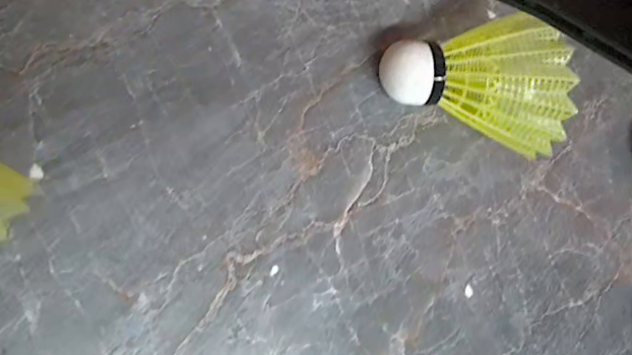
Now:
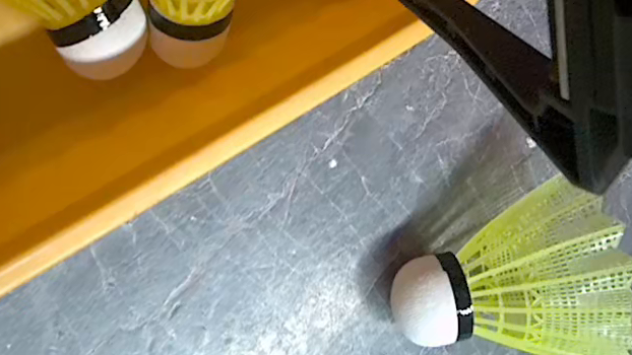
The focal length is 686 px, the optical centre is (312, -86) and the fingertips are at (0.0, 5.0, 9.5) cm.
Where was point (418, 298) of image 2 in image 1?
[402, 66]
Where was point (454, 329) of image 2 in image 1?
[427, 93]
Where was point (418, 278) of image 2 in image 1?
[404, 52]
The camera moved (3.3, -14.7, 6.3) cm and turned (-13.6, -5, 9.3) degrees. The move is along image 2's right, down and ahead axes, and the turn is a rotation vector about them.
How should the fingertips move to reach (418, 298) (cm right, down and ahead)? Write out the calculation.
In image 1: (402, 66)
Lens distortion: small
Corrected for the turn = (402, 66) rotated by (13.6, 5, -9.3) degrees = (471, -119)
Shift in y = -119 − 298 = -417 px
Pixels from centre = -119 − (-86) = -33 px
Depth = (focal length × move down − pixels from centre × move ahead) ÷ shift = (686 × (-14.7) − (-33) × 6.3) ÷ (-417) = (-10084.2 − (-207.9)) ÷ (-417) = -9876.3 ÷ (-417) = 23.7 cm
Right of the camera ≈ 3.7 cm
Down from the camera ≈ 12.5 cm
Offset = (right, down, depth) − fingertips = (3.7, 12.5, 23.7) − (0.0, 5.0, 9.5) = (3.7, 7.5, 14.2) cm
If I closed now, would that point be between the fingertips? no
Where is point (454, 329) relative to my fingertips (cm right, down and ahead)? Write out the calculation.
In image 1: (427, 93)
Lens distortion: small
Corrected for the turn = (427, 93) rotated by (13.6, 5, -9.3) degrees = (500, -97)
Shift in y = -97 − 329 = -426 px
Pixels from centre = -97 − (-86) = -11 px
Depth = (focal length × move down − pixels from centre × move ahead) ÷ shift = (686 × (-14.7) − (-11) × 6.3) ÷ (-426) = (-10084.2 − (-69.3)) ÷ (-426) = -10014.9 ÷ (-426) = 23.5 cm
Right of the camera ≈ 4.9 cm
Down from the camera ≈ 13.4 cm
Offset = (right, down, depth) − fingertips = (4.9, 13.4, 23.5) − (0.0, 5.0, 9.5) = (4.9, 8.4, 14.0) cm
If I closed now, would that point be between the fingertips? no
